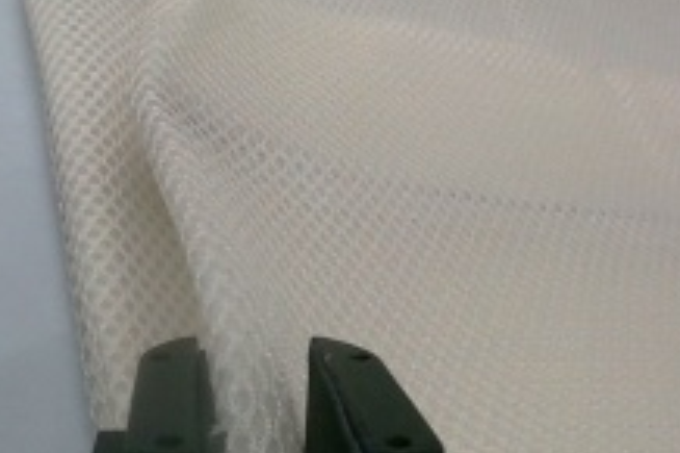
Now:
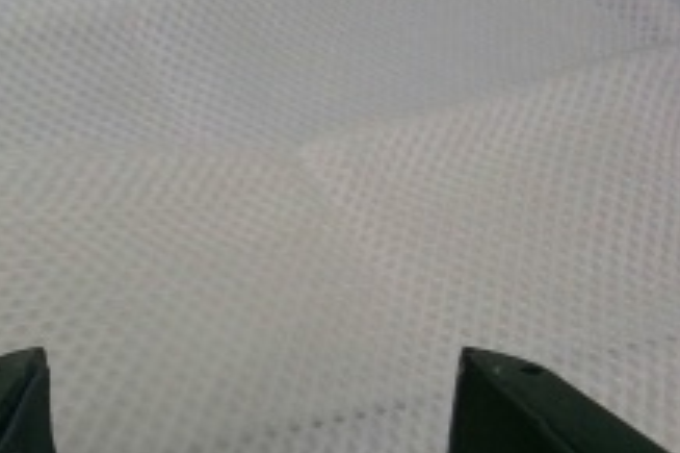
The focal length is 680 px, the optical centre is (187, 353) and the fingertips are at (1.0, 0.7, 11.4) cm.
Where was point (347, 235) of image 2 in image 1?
[632, 126]
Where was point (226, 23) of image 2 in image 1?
out of view
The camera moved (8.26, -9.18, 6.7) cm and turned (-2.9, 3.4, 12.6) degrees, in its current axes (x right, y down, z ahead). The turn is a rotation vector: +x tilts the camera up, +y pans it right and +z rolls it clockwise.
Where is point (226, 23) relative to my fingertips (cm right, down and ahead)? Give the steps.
In image 1: out of view, so can't triangulate
Estimated depth ~ 22.0 cm
Right of the camera = (x - centre x) * depth / focal length = (226 - 187) * 22.0 / 680 = 1.3 cm
Down from the camera = (y - centre y) * depth / focal length = (23 - 353) * 22.0 / 680 = -10.7 cm
Offset = (right, down, depth) - fingertips = (1.3, -10.7, 22.0) - (1.0, 0.7, 11.4) = (0.3, -11.4, 10.6) cm
Would the fingertips close on that exact spot? no
